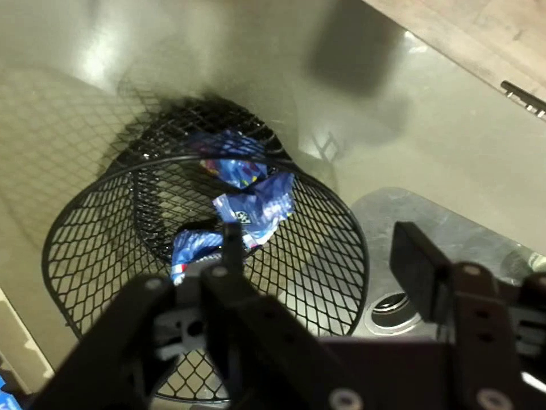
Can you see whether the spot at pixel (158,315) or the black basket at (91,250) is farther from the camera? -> The black basket at (91,250) is further away.
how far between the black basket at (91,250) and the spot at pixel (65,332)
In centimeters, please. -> Approximately 11.6 centimeters.
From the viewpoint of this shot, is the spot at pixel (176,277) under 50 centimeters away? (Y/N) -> Y
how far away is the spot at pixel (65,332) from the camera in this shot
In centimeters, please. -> 38.4 centimeters from the camera.
